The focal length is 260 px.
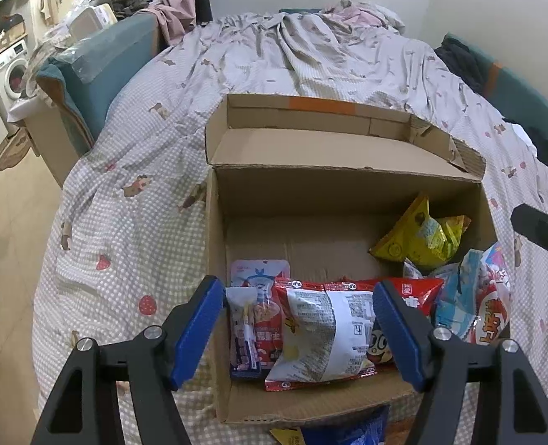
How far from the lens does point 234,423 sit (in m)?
0.125

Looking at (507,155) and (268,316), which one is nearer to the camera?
(268,316)

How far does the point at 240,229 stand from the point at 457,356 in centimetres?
23.7

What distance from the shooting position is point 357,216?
0.946ft

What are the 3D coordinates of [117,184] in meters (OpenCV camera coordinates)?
(-0.237, -0.055, 0.333)

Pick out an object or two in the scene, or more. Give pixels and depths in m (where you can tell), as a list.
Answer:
- bed [303,70]: 0.580 m
- open cardboard box [336,190]: 0.225 m
- yellow bag [420,235]: 0.234 m
- blue bag [341,443]

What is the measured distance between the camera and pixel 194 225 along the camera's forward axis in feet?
0.977

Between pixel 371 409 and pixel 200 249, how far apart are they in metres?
0.241

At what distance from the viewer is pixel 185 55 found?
56.6cm

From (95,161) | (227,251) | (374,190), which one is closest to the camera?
(374,190)

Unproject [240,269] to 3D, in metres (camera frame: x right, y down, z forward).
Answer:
(-0.034, 0.048, 0.255)

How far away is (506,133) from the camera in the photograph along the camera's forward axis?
1.610 feet

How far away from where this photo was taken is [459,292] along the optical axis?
165mm

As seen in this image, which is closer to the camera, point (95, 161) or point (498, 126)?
point (95, 161)

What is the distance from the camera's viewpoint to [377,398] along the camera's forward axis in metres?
0.143

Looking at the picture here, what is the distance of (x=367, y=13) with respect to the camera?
976 mm

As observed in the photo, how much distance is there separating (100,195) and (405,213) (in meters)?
0.411

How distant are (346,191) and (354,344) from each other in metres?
0.133
